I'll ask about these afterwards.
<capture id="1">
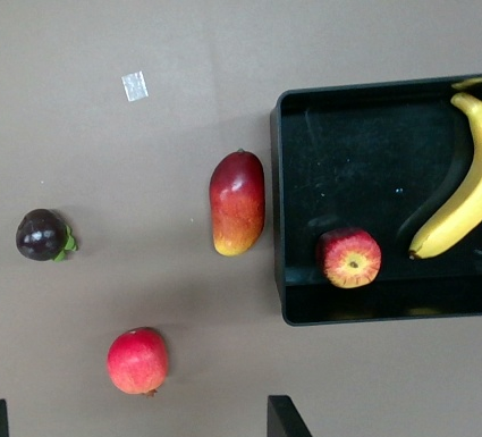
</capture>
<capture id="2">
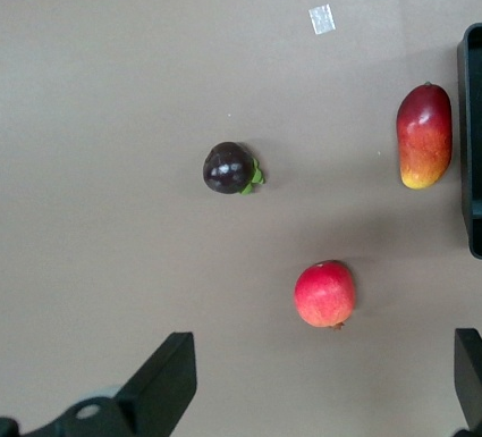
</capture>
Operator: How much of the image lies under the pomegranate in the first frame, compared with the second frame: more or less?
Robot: less
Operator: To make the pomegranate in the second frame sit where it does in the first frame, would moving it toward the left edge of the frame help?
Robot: yes
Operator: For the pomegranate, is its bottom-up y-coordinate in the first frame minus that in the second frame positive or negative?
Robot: negative
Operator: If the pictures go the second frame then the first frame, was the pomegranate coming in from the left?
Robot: no
